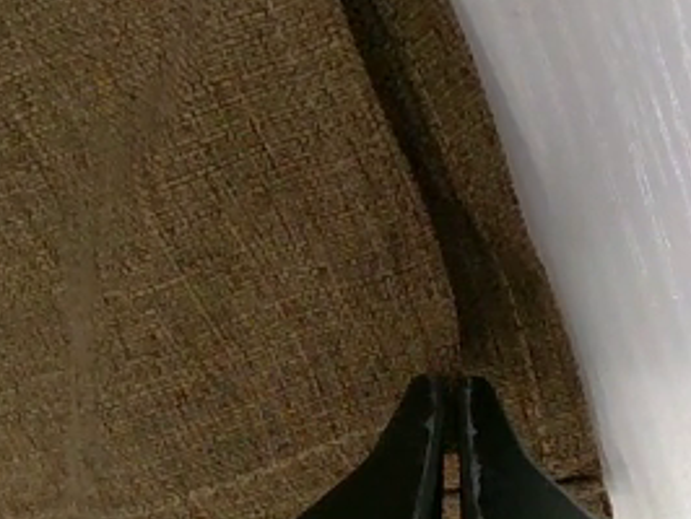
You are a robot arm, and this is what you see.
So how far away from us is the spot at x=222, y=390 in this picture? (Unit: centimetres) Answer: 17.1 cm
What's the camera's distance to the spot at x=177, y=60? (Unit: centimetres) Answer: 14.8 cm
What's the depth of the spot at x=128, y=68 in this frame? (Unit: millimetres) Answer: 151 mm
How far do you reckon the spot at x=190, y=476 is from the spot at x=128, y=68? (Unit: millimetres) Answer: 72 mm
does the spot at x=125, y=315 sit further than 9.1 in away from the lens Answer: No
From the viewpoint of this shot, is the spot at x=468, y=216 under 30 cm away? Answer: Yes
